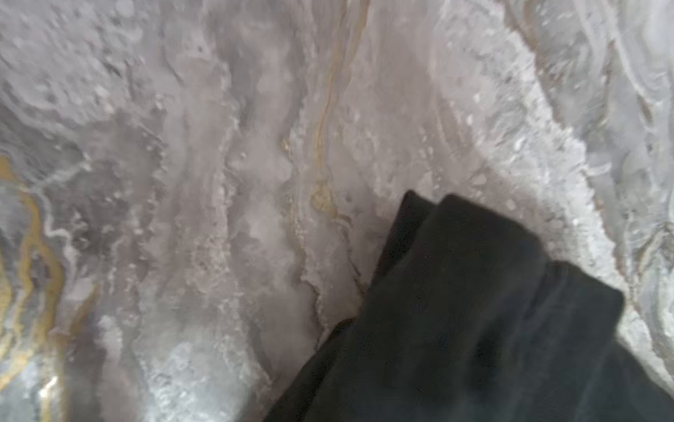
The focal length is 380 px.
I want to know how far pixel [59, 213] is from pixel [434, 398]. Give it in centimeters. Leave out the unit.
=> 10
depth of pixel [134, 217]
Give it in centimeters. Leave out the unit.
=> 10
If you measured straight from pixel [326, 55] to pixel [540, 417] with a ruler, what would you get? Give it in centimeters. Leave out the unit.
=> 12
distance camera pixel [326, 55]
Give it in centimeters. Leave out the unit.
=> 11
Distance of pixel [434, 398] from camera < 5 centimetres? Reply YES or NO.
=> NO
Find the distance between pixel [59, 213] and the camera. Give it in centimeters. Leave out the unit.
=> 9
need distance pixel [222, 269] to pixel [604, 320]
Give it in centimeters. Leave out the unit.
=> 12
